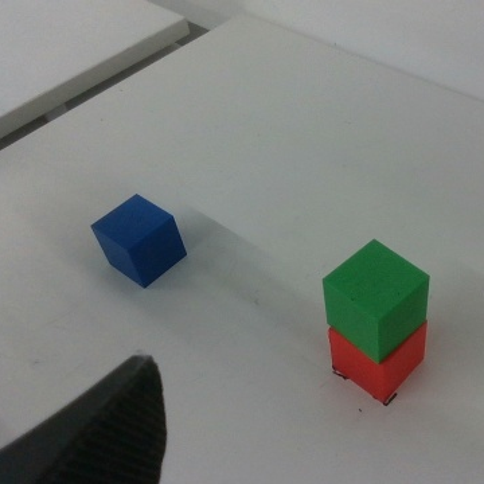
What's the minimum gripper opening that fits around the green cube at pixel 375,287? About 6.7 centimeters.
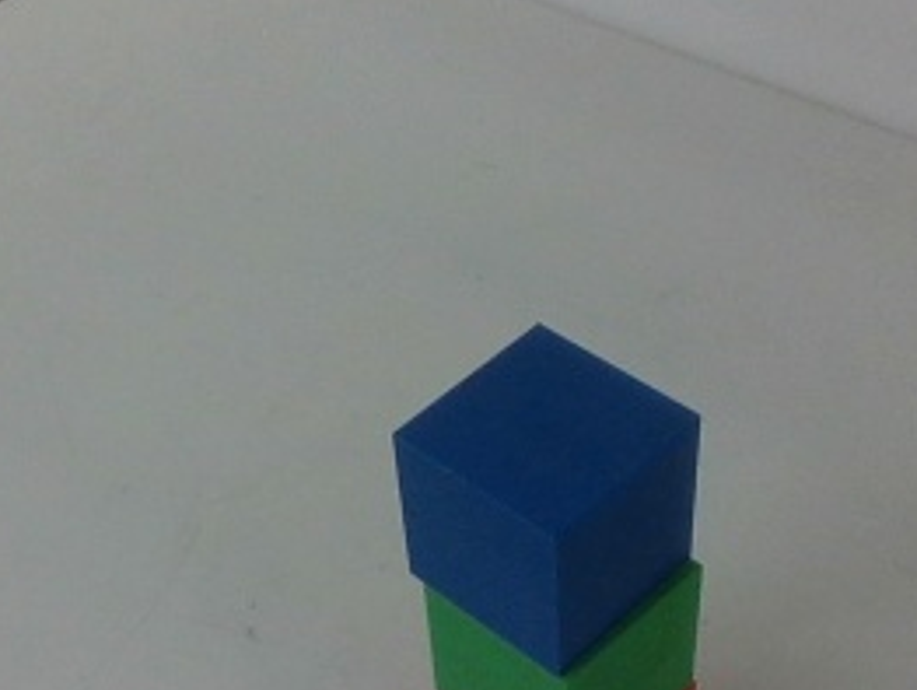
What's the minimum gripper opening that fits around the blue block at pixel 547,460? About 7.3 centimeters.
